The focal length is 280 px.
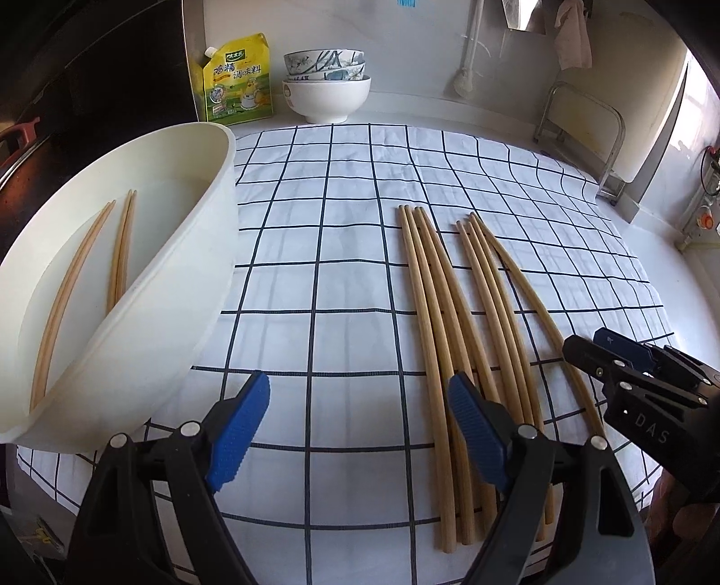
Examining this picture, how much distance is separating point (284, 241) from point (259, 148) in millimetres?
182

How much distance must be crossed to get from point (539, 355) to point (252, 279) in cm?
19.7

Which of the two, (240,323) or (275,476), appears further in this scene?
(240,323)

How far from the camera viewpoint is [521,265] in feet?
0.648

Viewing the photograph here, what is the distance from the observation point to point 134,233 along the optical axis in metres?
0.167

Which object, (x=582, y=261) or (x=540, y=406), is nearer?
(x=540, y=406)

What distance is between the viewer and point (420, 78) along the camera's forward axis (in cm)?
37.1

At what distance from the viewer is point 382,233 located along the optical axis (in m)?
0.203

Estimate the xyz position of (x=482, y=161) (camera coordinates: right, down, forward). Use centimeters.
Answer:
(16.0, -18.3, 30.0)

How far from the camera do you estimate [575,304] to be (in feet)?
0.584

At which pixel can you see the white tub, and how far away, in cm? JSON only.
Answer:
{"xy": [197, 278], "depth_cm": 10.6}

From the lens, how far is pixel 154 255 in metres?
0.153

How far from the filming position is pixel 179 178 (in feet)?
0.687

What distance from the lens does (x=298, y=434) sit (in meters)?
0.120

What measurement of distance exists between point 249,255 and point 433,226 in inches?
5.81

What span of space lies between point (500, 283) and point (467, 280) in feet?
0.082

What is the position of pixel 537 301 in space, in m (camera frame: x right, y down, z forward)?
(0.131, -0.001, 0.174)
